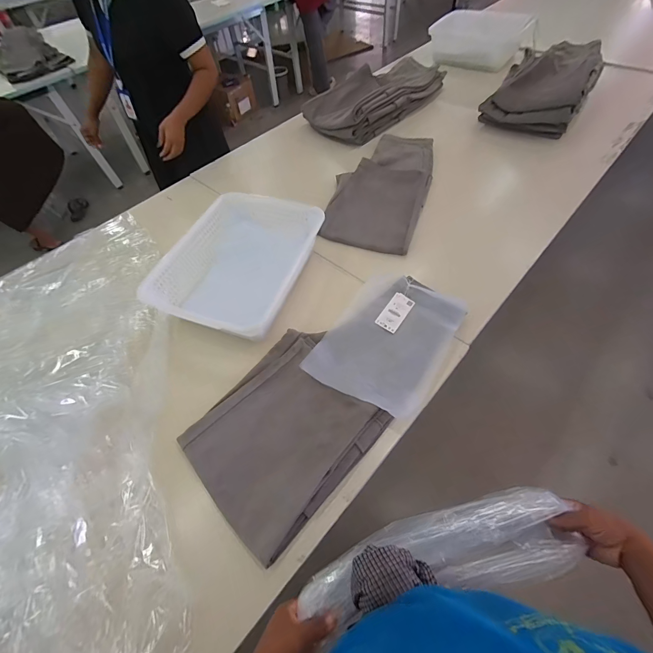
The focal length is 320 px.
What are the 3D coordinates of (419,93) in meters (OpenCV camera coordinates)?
(0.354, -0.890, 1.235)

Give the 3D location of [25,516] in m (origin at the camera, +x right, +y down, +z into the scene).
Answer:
(-0.525, 0.332, 0.564)

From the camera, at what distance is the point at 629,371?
133.9 cm

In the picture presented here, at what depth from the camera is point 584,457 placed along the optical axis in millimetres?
1527

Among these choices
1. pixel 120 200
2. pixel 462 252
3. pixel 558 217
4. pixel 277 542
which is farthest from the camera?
pixel 120 200

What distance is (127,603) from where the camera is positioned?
0.518m

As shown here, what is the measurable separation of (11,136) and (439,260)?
2344 mm

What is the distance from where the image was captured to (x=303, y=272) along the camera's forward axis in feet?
2.942

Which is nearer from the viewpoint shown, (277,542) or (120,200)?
(277,542)

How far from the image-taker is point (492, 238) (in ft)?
5.723

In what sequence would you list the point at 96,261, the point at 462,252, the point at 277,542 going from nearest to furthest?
the point at 277,542, the point at 96,261, the point at 462,252

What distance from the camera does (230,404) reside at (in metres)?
0.695

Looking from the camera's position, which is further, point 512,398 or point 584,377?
point 512,398

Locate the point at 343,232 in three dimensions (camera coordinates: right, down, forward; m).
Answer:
(0.051, -0.281, 0.962)

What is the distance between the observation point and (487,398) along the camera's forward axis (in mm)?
1823

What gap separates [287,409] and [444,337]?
15.06 inches

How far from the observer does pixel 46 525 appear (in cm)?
55.8

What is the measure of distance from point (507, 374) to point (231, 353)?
60.95 inches

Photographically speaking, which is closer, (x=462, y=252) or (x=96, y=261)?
(x=96, y=261)

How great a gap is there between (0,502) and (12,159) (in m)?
1.837

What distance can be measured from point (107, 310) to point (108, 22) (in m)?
0.858

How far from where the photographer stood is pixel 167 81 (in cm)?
110.2

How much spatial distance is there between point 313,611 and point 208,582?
214 mm
